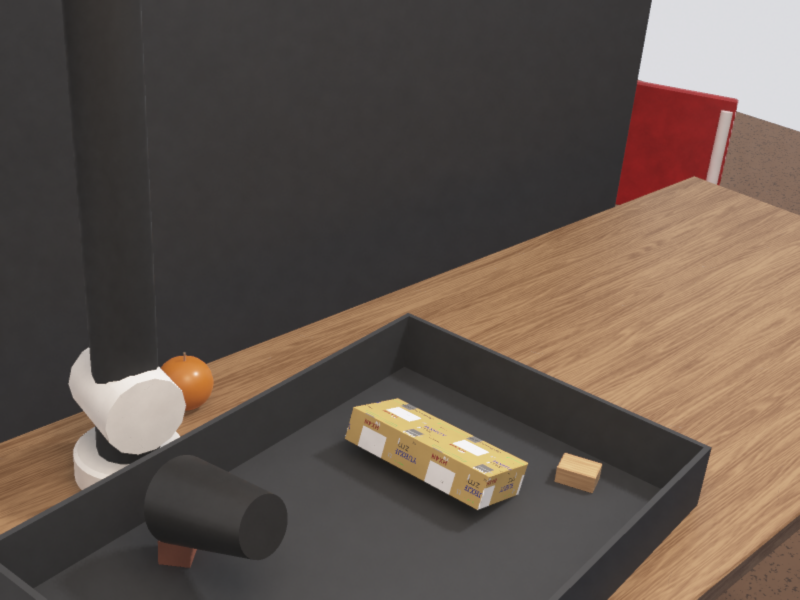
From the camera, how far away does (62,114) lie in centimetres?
130.7

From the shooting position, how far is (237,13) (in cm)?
142.6

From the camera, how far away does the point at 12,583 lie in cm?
93.4

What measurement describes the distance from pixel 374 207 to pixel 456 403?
1.607ft

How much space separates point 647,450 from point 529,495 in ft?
0.455

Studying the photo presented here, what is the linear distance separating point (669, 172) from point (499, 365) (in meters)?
1.709

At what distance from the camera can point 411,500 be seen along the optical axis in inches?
46.59

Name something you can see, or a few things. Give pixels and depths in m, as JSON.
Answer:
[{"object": "cup", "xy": [213, 510], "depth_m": 0.973}]

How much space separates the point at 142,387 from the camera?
3.598 ft

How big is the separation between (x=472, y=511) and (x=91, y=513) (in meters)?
0.379

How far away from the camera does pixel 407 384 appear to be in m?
1.382

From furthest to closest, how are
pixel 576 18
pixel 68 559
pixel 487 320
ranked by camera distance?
1. pixel 576 18
2. pixel 487 320
3. pixel 68 559

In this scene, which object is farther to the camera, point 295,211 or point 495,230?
point 495,230

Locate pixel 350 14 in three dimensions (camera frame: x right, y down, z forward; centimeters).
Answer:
(-6.8, -39.0, 156.2)

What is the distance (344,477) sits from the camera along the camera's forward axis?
1.209 m

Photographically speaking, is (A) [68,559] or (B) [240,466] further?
(B) [240,466]

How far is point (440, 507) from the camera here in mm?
1177

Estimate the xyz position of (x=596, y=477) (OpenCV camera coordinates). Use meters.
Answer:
(0.209, 0.188, 1.213)
